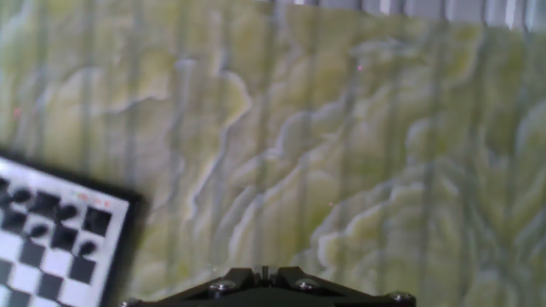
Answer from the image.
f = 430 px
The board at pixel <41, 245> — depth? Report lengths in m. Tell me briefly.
From the lens, the board at pixel <41, 245> is about 0.375 m away.

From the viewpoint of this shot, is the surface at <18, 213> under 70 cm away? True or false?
True

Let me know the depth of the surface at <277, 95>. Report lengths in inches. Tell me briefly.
The surface at <277, 95> sits 15.4 in from the camera.

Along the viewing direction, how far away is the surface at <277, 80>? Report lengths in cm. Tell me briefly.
The surface at <277, 80> is at a depth of 39.1 cm.

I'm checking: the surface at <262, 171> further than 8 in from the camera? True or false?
True

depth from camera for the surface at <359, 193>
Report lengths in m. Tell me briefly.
From where the picture was taken, the surface at <359, 193> is about 0.403 m away.

